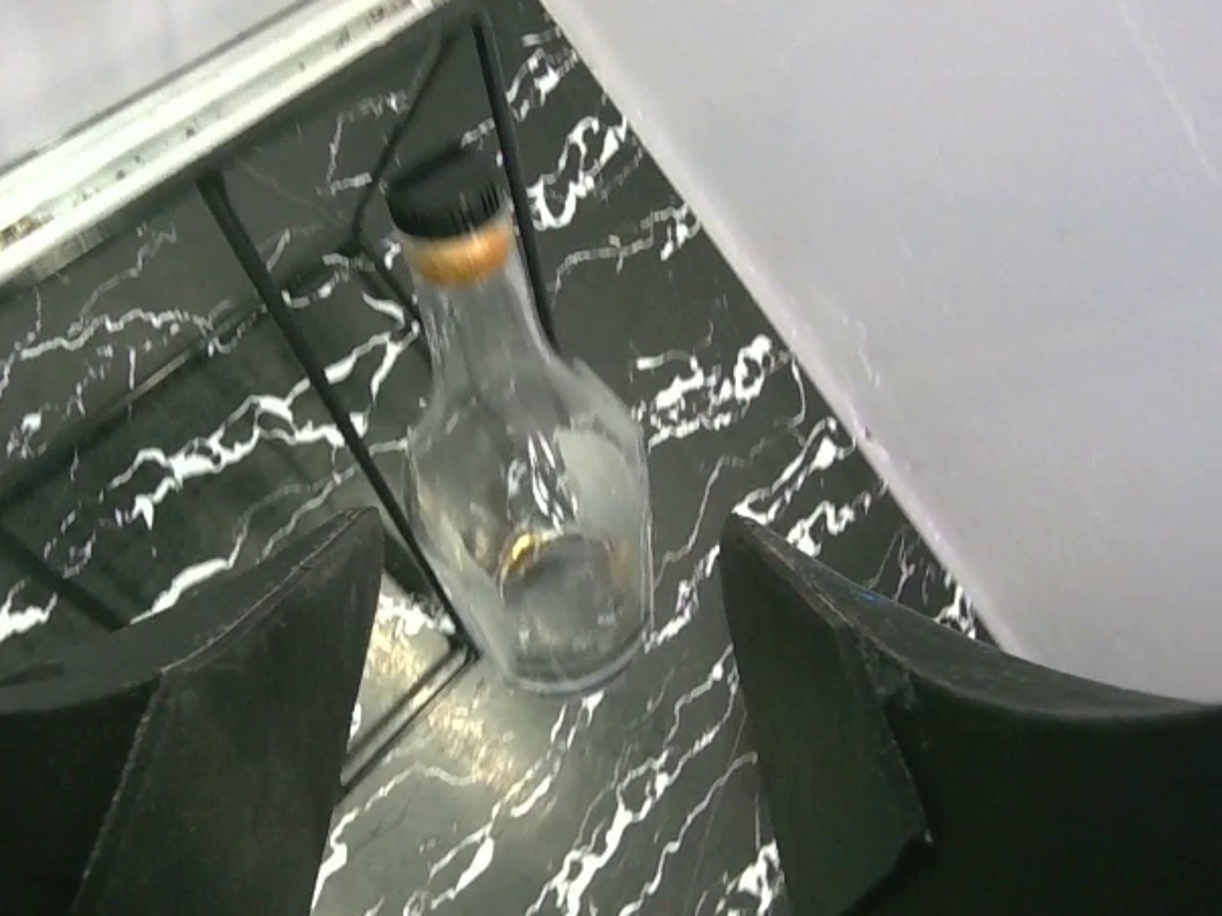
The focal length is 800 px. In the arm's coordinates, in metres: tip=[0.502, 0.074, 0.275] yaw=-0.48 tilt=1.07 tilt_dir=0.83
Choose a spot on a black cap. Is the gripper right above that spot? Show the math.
Black cap: pixel (444, 195)
Going straight down, the gripper lands at: (318, 540)
Error right in the image ~ -0.011 m (as if seen from straight overhead; perspective puts the point's pixel right of the landing spot)
Error up in the image ~ 0.080 m
Image right, in the arm's axes = (cos(yaw), sin(yaw)) = (cos(-0.48), sin(-0.48)) = (0.887, -0.462)
Image up, in the arm's axes = (-sin(yaw), cos(yaw)) = (0.462, 0.887)
Move = error right * image right + error up * image up = -0.011 * (0.887, -0.462) + 0.080 * (0.462, 0.887) = (0.027, 0.076) m
Goal = tip + move = (0.502, 0.074) + (0.027, 0.076) = (0.529, 0.150) m
Length of the move = sqrt(0.027**2 + 0.076**2) = 0.081 m
Lined up (within 0.02 m)? 0.081 >= 0.02, so no
